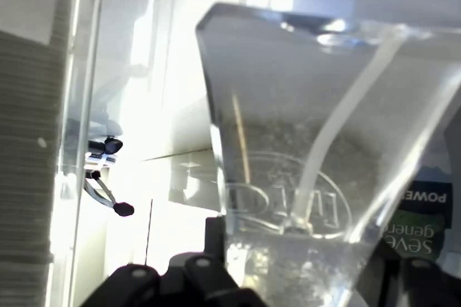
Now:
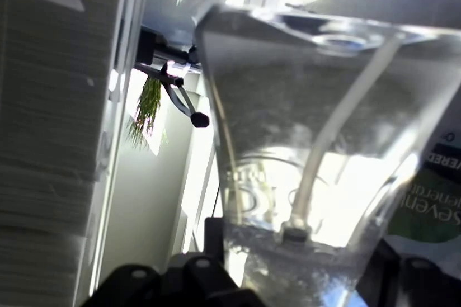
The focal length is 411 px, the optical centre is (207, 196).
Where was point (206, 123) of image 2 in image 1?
[131, 211]
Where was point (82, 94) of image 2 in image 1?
[29, 160]
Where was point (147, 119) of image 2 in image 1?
hidden
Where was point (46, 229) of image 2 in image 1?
out of view
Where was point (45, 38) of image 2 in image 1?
out of view
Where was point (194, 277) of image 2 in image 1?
on the gripper
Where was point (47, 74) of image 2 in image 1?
out of view
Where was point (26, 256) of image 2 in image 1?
out of view
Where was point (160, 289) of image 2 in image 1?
on the gripper
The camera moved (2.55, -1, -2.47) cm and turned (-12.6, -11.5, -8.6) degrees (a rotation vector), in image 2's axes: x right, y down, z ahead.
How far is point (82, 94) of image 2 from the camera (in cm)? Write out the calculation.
Match in image 1: (29, 160)
Lens distortion: small
Corrected for the turn = (29, 160) rotated by (12.6, 11.5, 8.6) degrees = (128, 51)
Disparity in x = 128 − 82 = 46 px
Pixels from centre = 128 − 207 = -79 px
Depth = (focal length × move right − pixels from centre × move ahead) ÷ disparity = (411 × 2.55 − (-79) × (-2.47)) ÷ 46 = (1048.05 − 195.13) ÷ 46 = 852.92 ÷ 46 = 18.5 cm
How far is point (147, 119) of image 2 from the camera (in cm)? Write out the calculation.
Match in image 1: hidden, so can't triangulate
Estimated depth ≈ 159.1 cm
